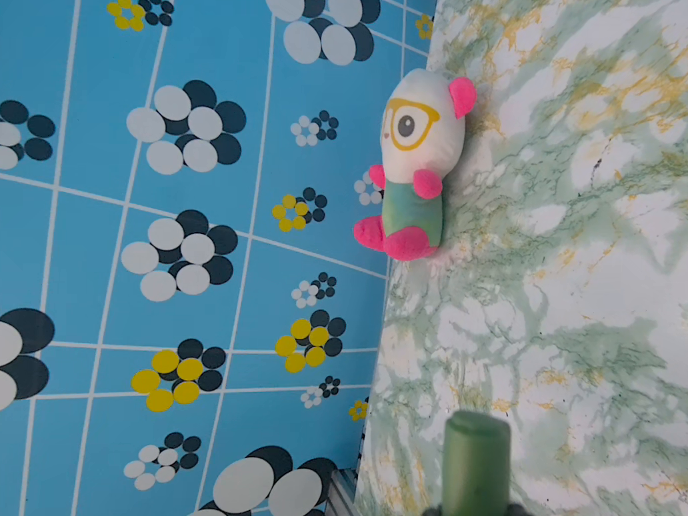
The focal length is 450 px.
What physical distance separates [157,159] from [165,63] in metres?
0.100

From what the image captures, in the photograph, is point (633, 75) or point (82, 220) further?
point (82, 220)

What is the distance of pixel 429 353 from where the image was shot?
50.0 centimetres

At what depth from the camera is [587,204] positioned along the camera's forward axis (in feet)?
1.022

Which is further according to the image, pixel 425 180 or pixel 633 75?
pixel 425 180

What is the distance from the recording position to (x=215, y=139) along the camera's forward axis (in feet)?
1.979

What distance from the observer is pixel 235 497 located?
0.676 m

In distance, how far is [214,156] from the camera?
606 millimetres

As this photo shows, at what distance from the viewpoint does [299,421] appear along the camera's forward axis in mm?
689

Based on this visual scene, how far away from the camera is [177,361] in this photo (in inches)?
24.61

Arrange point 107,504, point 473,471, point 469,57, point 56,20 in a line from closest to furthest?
point 473,471 < point 469,57 < point 56,20 < point 107,504

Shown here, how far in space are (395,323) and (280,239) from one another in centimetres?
18.9

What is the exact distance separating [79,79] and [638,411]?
60.5cm

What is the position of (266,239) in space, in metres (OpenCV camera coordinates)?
(-0.093, -0.022, 0.638)

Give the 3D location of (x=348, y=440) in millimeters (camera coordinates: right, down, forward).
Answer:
(13, 273, 721)

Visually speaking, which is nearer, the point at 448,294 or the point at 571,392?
the point at 571,392

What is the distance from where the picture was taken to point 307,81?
62.7 centimetres

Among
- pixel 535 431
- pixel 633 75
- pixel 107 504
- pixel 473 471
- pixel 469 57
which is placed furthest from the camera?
pixel 107 504

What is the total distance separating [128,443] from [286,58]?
48.7 cm

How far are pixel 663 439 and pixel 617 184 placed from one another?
168mm

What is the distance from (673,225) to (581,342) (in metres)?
0.104

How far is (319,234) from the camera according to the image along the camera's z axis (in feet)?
2.164

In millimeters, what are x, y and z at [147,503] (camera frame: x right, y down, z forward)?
(-236, 292, 639)
